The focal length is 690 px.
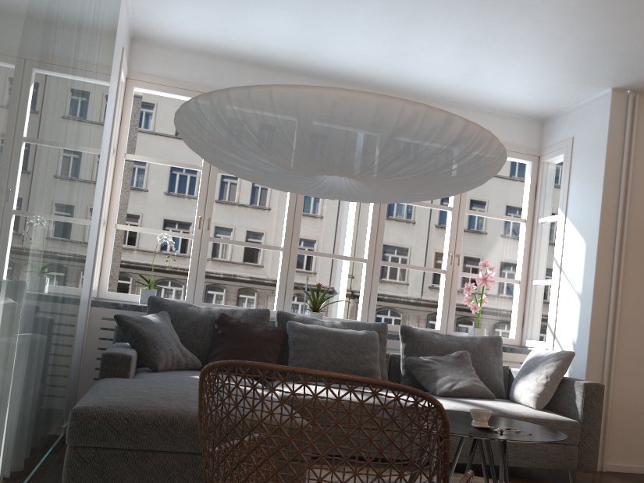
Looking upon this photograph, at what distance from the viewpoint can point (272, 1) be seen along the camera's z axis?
14.5ft

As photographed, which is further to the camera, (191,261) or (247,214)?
(247,214)

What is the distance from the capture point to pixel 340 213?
195 ft

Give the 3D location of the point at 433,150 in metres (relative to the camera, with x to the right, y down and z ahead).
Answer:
(0.42, -0.34, 2.61)

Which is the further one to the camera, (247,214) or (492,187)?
(247,214)

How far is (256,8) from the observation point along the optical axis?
4.55m

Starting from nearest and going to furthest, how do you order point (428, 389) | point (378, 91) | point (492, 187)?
point (428, 389)
point (378, 91)
point (492, 187)

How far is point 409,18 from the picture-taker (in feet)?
14.5

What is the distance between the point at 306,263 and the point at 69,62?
2228 inches

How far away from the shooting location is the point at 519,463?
4.07 metres

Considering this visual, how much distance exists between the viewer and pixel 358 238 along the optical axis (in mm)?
56669

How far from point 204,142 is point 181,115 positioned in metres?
0.14

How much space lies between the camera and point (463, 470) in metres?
4.27

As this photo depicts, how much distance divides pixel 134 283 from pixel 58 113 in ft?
197

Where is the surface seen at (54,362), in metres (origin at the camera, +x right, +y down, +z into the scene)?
(-1.31, 0.59, 3.39)

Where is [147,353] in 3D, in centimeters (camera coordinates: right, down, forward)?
(-101, 66, 403)

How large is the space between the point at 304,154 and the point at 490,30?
2298 mm

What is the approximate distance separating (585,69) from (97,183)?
3.36 meters

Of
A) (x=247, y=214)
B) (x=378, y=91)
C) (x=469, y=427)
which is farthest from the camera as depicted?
(x=247, y=214)

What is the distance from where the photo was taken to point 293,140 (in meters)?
2.61

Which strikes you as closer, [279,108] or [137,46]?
[279,108]

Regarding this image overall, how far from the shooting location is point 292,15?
4585 mm

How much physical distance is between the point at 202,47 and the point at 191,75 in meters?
0.22
